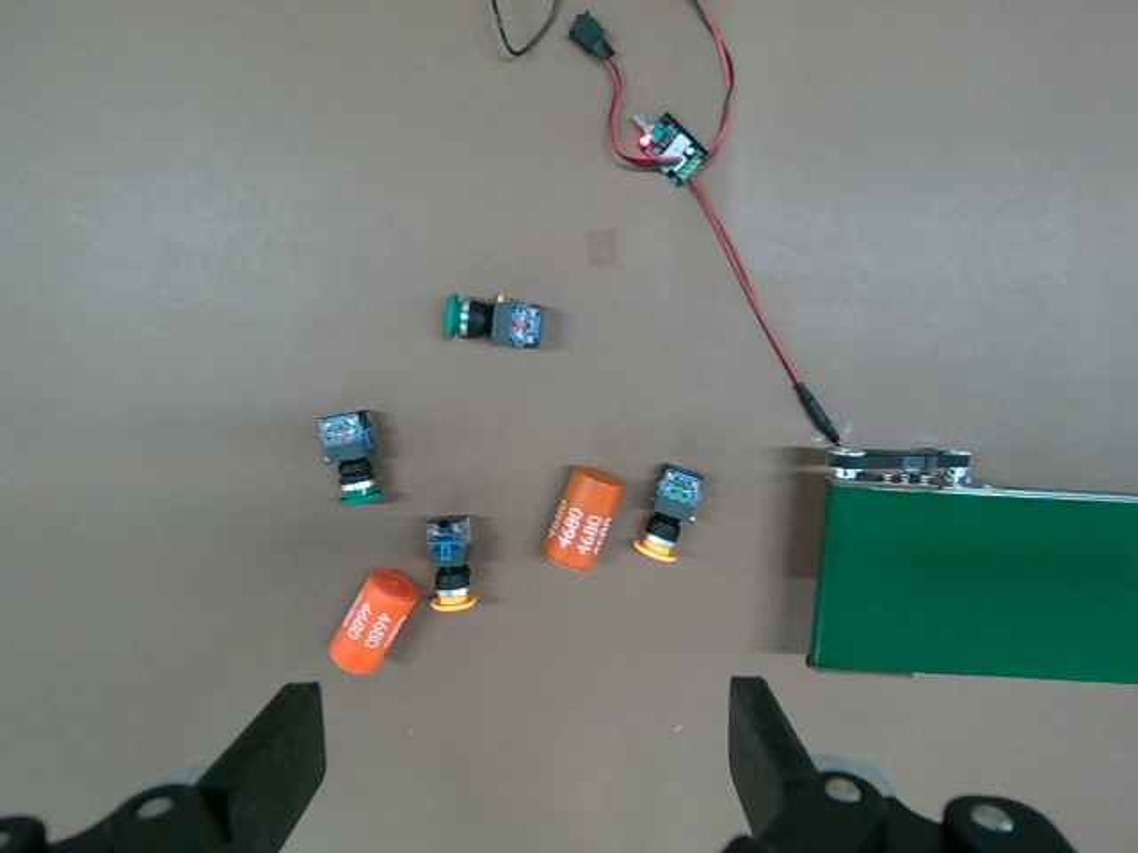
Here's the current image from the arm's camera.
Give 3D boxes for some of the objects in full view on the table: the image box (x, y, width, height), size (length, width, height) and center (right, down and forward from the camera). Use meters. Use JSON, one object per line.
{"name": "orange cylinder", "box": [544, 467, 80, 105], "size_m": [0.082, 0.045, 0.042], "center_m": [0.012, 0.076, 0.585]}
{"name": "orange cylinder", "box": [329, 569, 91, 106], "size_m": [0.086, 0.046, 0.043], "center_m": [-0.170, 0.170, 0.607]}

